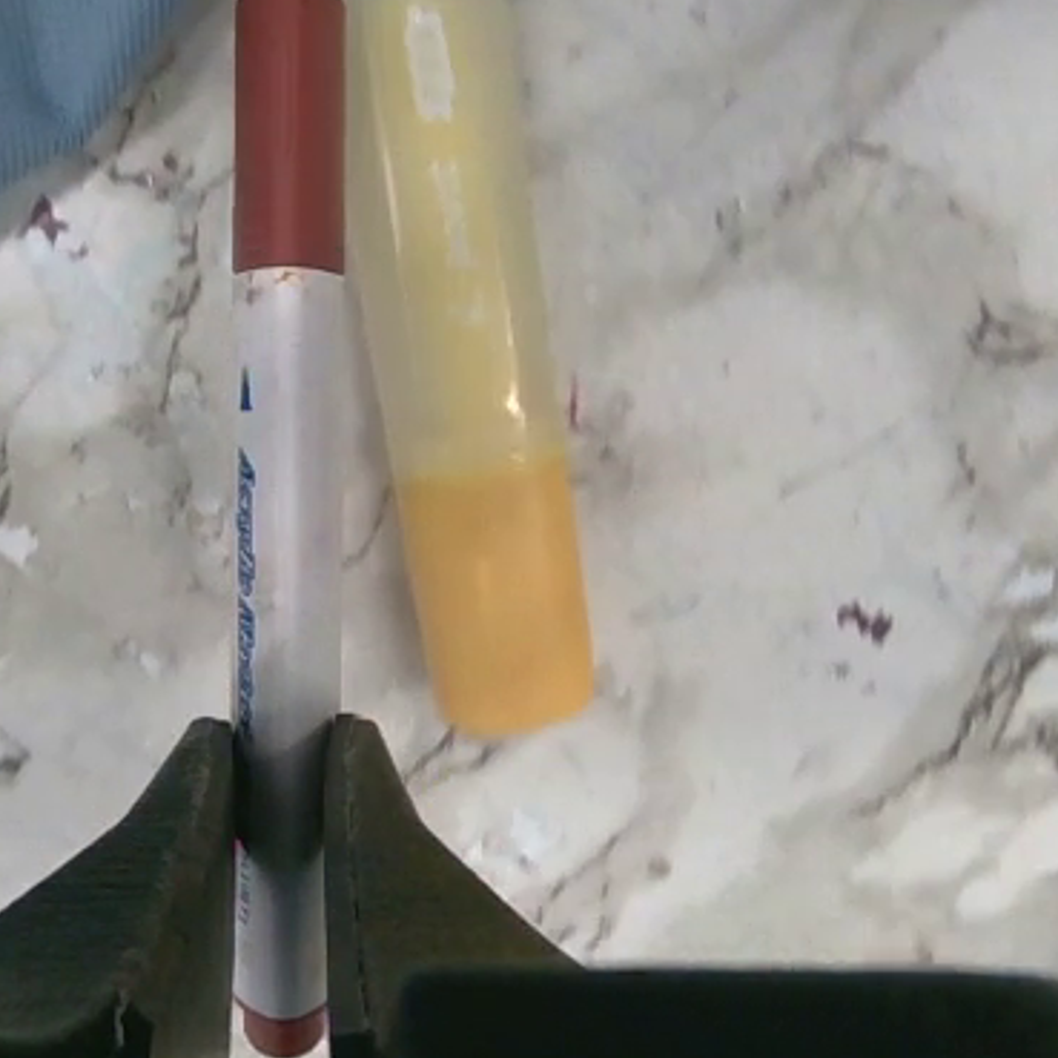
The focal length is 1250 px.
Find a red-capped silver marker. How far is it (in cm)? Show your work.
Position in the image: (288, 434)
Endpoints: (236, 517), (339, 517)
Apparent size = 339 - 236 = 103 px
Real size ≈ 1.1 cm
Distance = focal length · real size / apparent size = 1250 · 1.1 / 103 = 13.3 cm
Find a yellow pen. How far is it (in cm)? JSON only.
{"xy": [457, 348], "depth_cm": 16.2}
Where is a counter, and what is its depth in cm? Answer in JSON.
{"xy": [987, 460], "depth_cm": 18.6}
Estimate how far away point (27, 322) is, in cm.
17.2
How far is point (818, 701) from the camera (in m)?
0.200
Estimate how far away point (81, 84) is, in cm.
13.5
